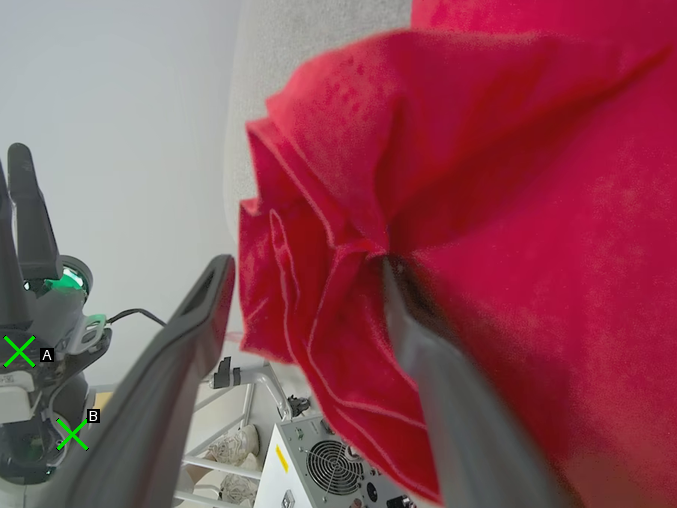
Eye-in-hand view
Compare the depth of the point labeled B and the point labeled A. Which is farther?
The point labeled B
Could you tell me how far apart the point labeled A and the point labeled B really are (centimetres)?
Around 6.9cm
